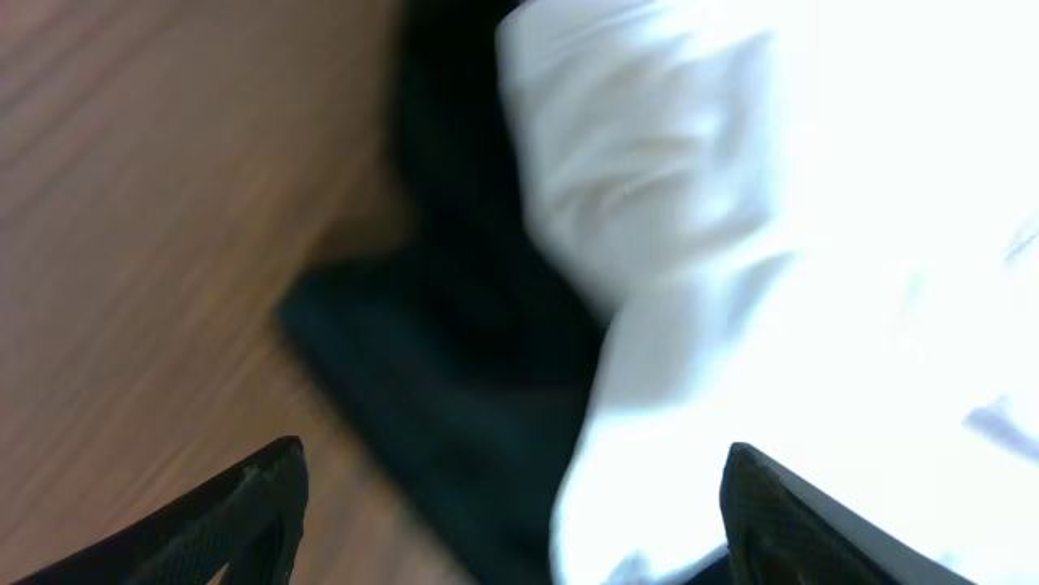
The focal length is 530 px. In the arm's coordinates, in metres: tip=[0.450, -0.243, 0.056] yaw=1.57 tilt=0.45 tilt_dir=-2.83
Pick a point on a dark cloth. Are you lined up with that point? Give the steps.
Dark cloth: pixel (440, 390)
Where the gripper would land: (545, 408)
Gap right in the picture: about -0.032 m
Gap up in the picture: about 0.003 m
Picture right, in the arm's axes = (cos(yaw), sin(yaw)) = (cos(1.57), sin(1.57)) = (0.001, 1.000)
Picture up, in the arm's axes = (-sin(yaw), cos(yaw)) = (-1.000, 0.001)
Move = gap right * picture right + gap up * picture up = -0.032 * (0.001, 1.000) + 0.003 * (-1.000, 0.001) = (-0.003, -0.032) m
Goal = tip + move = (0.450, -0.243) + (-0.003, -0.032) = (0.447, -0.275) m
Length of the move = sqrt((-0.003)^2 + (-0.032)^2) = 0.032 m
Lined up (within 0.02 m)? 0.032 >= 0.02, so no
